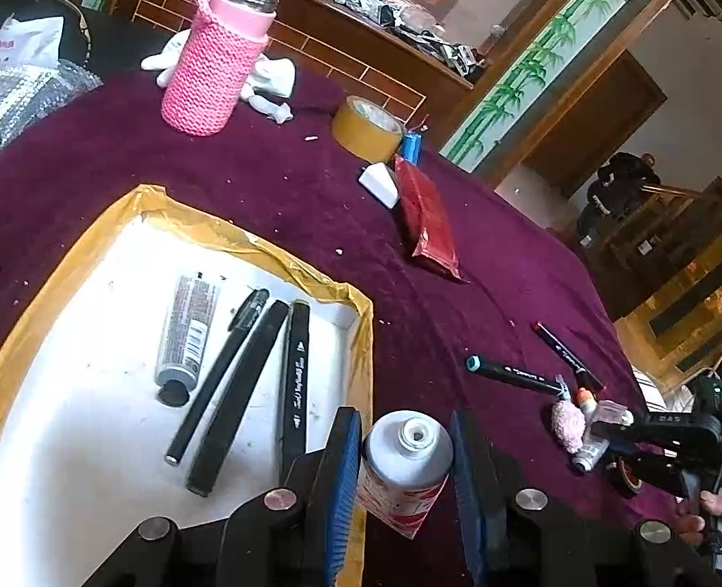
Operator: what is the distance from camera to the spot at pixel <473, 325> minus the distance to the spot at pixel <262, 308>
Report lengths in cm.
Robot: 15.5 cm
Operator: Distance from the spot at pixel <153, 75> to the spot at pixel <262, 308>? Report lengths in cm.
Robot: 35.4 cm
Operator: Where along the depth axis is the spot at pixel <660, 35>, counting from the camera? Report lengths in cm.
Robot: 312.8 cm
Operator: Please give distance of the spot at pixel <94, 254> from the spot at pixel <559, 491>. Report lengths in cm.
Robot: 42.1 cm
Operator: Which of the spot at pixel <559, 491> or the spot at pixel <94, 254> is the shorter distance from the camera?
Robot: The spot at pixel <94, 254>
